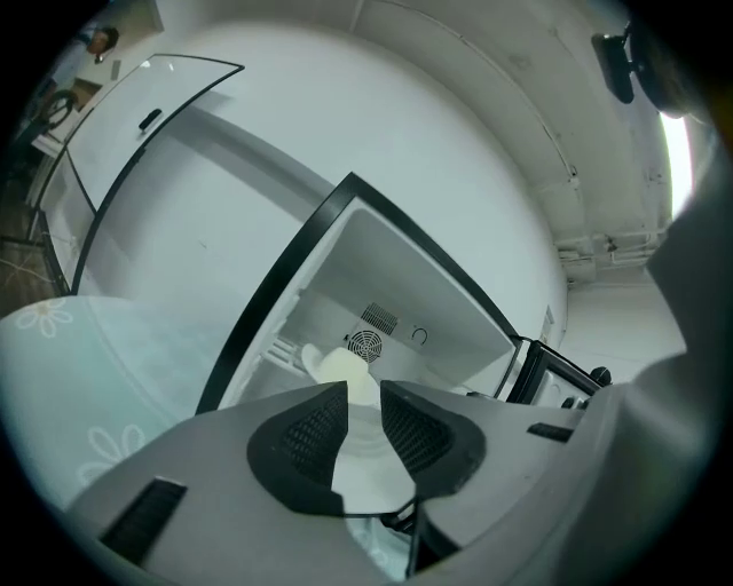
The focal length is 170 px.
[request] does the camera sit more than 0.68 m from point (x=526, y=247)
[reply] Yes.
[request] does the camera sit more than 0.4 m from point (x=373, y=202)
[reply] No.
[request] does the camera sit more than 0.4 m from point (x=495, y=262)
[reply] Yes.
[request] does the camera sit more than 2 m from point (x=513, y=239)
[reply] No.
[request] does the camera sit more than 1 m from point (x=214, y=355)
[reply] No.
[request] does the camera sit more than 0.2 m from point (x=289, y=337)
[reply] Yes.
